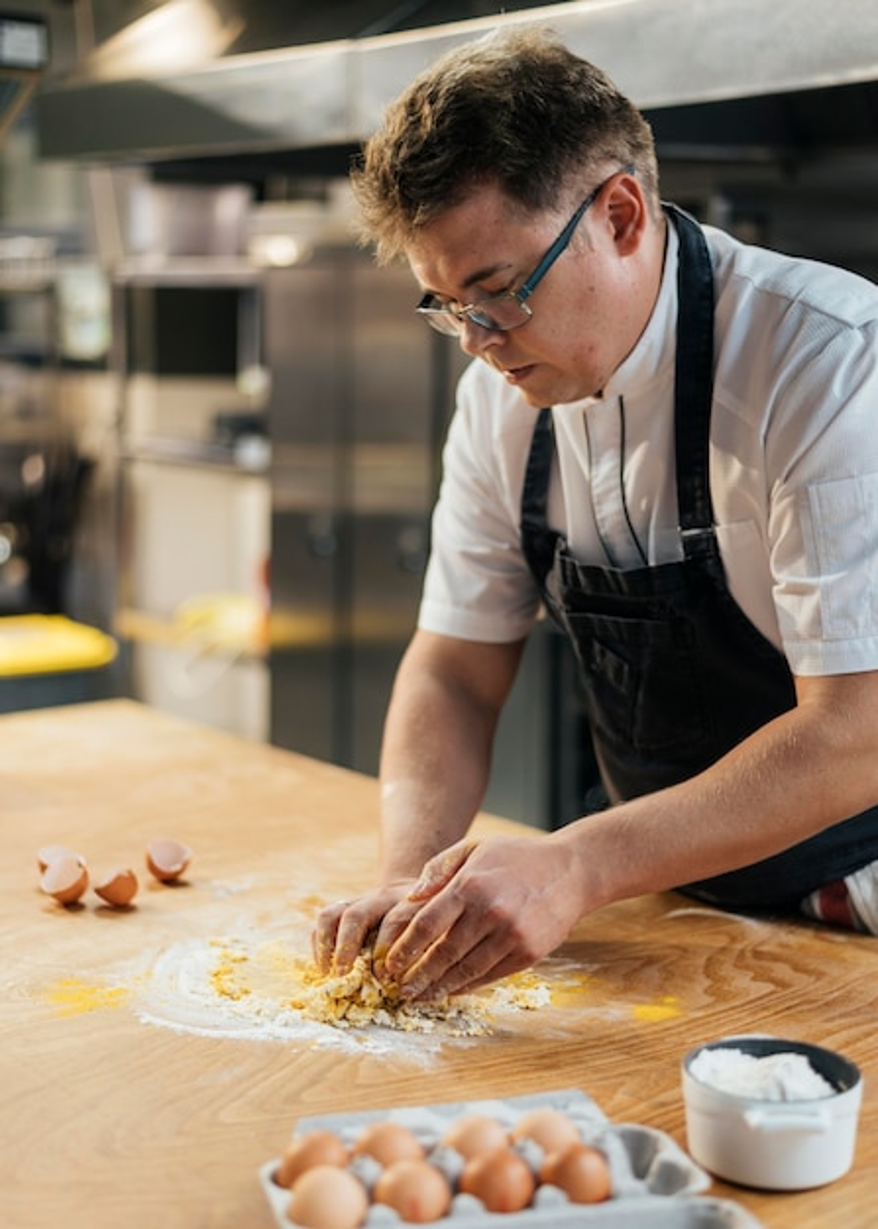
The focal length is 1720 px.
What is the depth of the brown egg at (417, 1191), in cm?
117.1
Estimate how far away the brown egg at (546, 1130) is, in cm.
125.4
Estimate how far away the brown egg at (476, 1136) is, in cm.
124.1
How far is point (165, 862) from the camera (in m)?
2.070
